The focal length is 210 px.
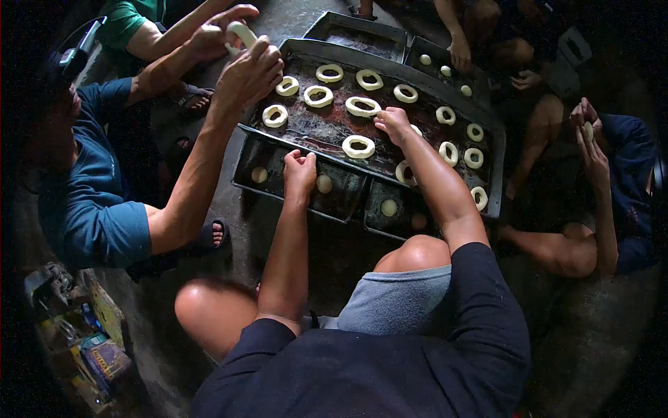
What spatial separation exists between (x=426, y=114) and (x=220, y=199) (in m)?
0.76

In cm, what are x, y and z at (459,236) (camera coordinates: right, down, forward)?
(19.2, 4.6, 30.3)

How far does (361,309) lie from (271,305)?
168 mm

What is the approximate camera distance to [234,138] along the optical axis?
25.07 inches

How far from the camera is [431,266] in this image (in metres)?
0.28

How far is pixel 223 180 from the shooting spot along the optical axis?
671 mm

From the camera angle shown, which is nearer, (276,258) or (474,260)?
(474,260)

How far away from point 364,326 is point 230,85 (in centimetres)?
46.6

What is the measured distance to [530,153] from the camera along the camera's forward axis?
2.030 ft

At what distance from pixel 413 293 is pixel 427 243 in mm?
84

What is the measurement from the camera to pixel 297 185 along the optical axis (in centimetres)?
38.6

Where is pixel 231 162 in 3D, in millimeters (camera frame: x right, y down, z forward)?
(-371, -157, 654)

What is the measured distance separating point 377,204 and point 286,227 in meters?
0.33

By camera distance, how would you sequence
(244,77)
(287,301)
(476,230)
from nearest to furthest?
1. (244,77)
2. (476,230)
3. (287,301)

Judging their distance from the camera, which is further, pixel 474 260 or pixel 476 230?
pixel 476 230

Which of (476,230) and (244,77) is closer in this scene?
(244,77)

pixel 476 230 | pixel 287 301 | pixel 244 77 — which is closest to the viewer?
pixel 244 77

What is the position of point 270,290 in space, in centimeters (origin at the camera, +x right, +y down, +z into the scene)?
(-12.1, 14.3, 33.8)

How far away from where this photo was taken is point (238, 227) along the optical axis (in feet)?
2.16

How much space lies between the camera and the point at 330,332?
1.139ft

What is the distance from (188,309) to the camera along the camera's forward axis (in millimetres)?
257

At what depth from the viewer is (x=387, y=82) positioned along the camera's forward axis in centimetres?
58.1

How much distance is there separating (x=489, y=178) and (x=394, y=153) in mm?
352
